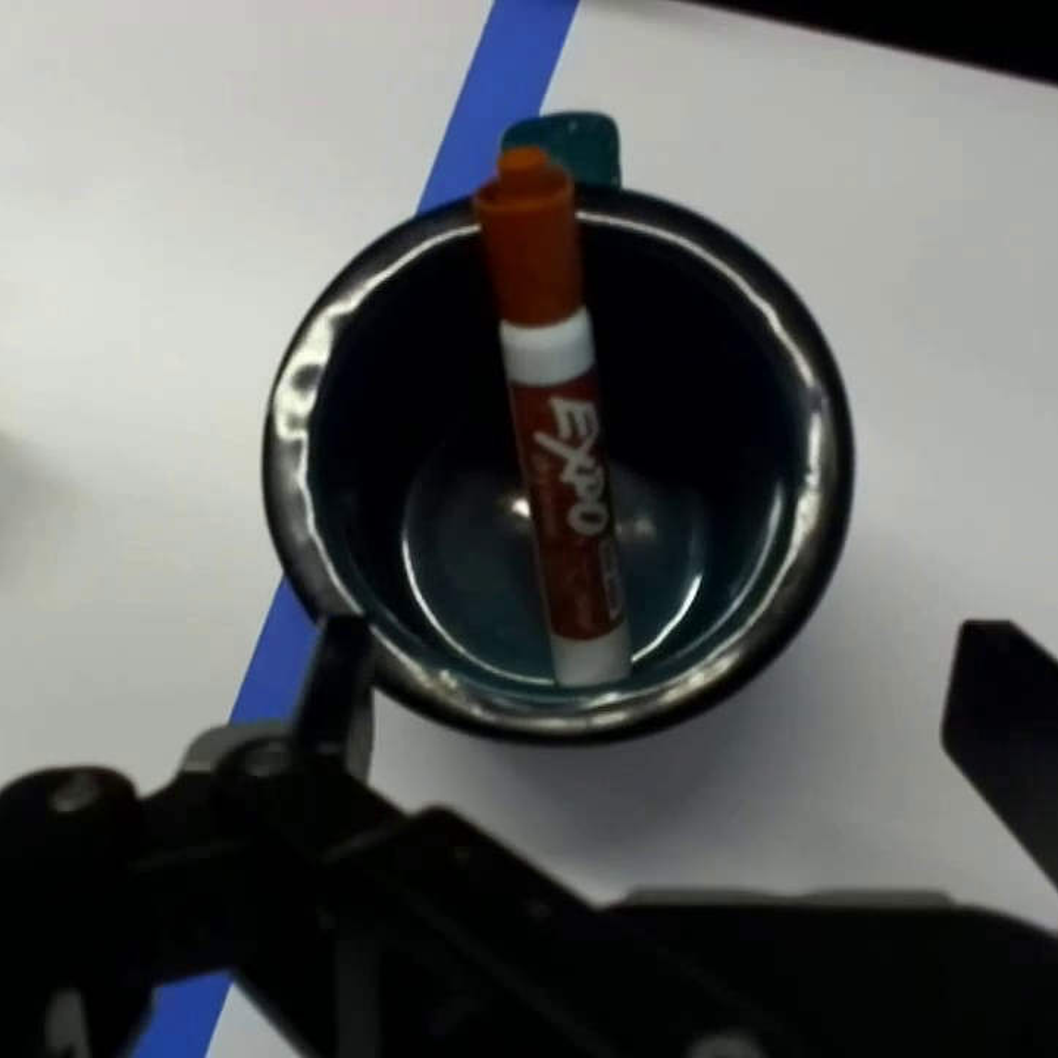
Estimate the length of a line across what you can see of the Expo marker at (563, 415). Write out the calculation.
Actual span: about 1.7 cm
Opposite edges: (511, 423), (598, 411)
Span in the image = sqrt((598 - 511)^2 + (423 - 411)^2) = 88 px
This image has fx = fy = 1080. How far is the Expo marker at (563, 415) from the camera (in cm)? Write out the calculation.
Depth = focal length * actual span / span in the image = 1080 * 1.7 / 88 = 20.9 cm
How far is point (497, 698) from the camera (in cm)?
18.6
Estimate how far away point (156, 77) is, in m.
0.32
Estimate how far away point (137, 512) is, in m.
0.29
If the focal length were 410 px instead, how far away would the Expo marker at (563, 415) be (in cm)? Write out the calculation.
Depth = focal length * actual span / span in the image = 410 * 1.7 / 88 = 7.9 cm
